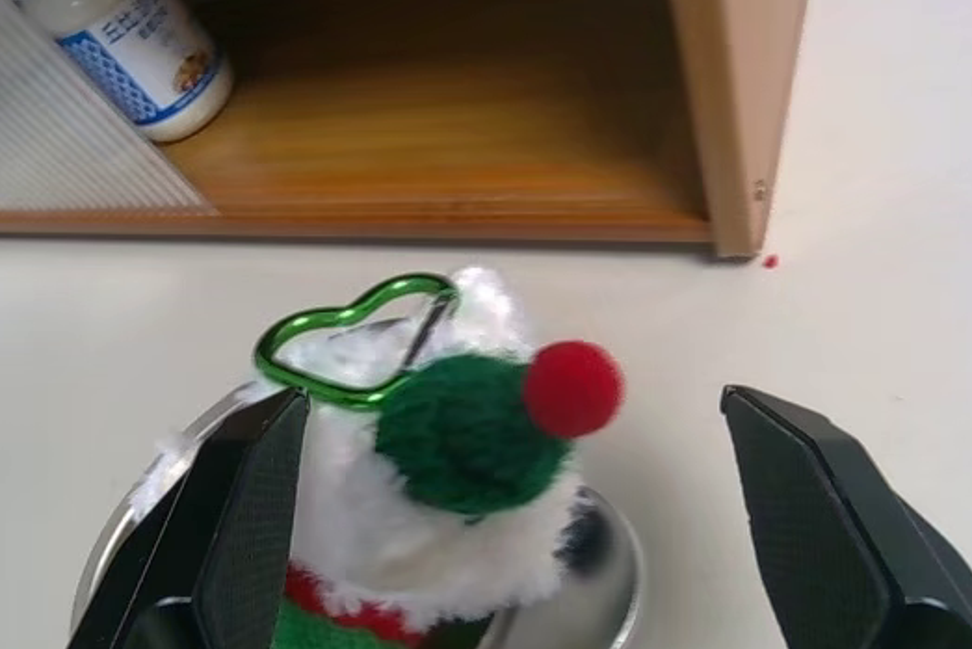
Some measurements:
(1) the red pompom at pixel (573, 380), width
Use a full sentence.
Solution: The true width of the red pompom at pixel (573, 380) is 1.5 cm.
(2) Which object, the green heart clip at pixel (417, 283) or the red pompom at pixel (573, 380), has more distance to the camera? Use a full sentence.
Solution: As for the green heart clip at pixel (417, 283) and the red pompom at pixel (573, 380), the farther away is the green heart clip.
